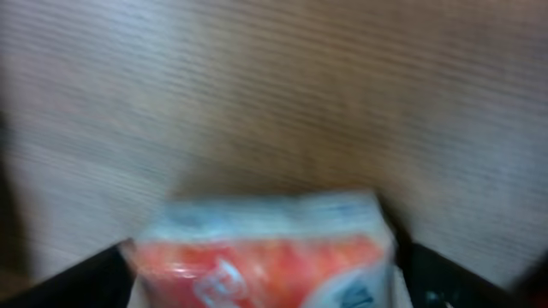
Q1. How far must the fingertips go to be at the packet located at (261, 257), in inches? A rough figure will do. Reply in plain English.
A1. The packet located at (261, 257) is located 1 in from the end effector's fingertips.

